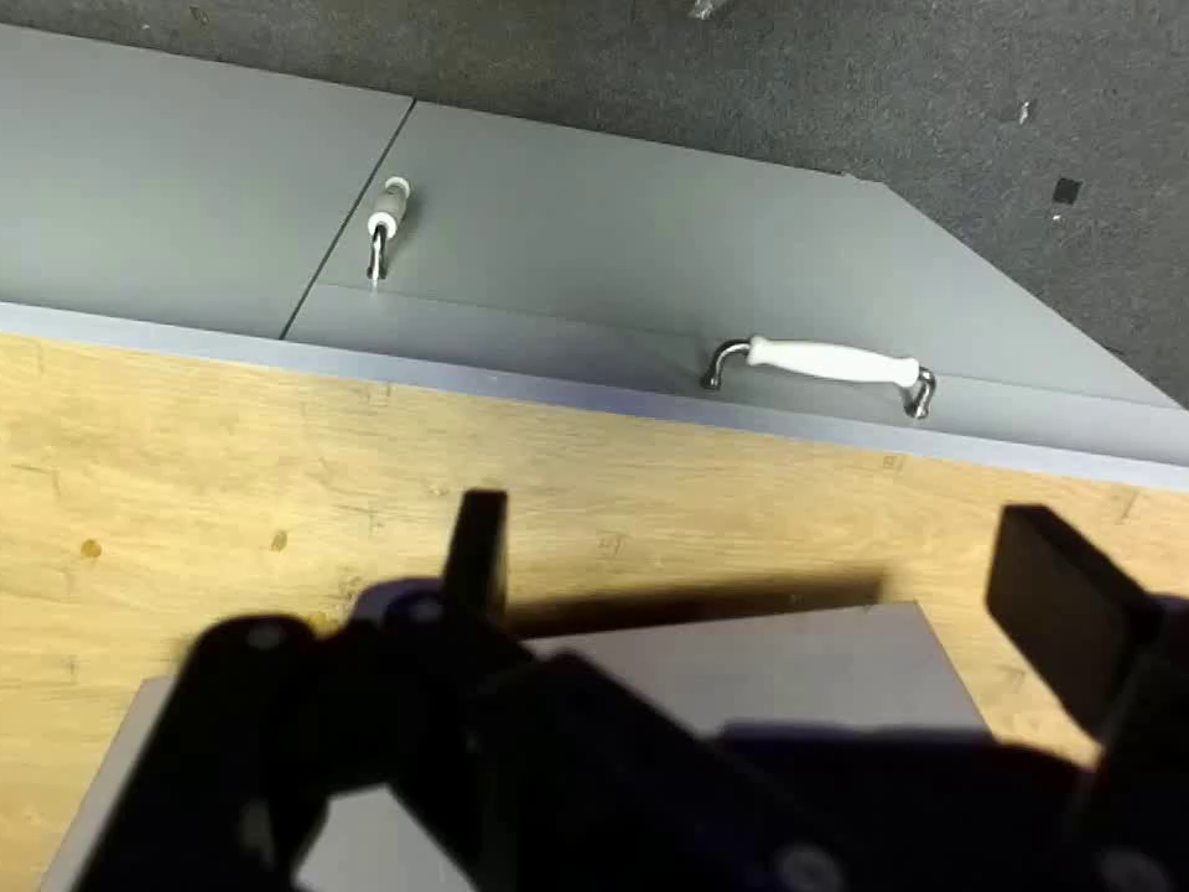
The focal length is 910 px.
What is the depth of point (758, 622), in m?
0.468
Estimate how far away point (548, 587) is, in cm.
50.3
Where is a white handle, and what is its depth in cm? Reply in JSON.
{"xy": [829, 361], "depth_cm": 56.7}
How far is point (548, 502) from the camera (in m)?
0.478
